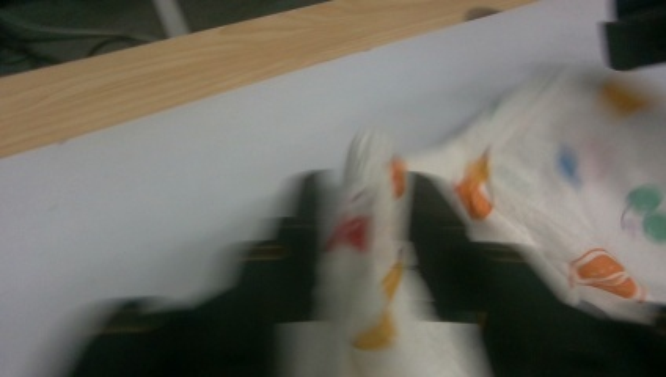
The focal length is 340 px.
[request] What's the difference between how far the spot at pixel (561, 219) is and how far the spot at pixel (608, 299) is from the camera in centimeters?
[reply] 2.5cm
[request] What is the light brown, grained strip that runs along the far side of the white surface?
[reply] It is a wooden or wood-look edging.
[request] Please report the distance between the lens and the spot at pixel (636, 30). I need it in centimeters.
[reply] 15.5cm
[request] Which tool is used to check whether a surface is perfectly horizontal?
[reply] A spirit level
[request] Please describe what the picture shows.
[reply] A blurred close view shows black gripper jaws at a piece of white fabric with colourful printed motifs, above a white surface.
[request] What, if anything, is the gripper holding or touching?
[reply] White fabric with a colourful print
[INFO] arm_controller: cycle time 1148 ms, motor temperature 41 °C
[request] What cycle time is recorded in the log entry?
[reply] The recorded cycle time is 1148 ms.
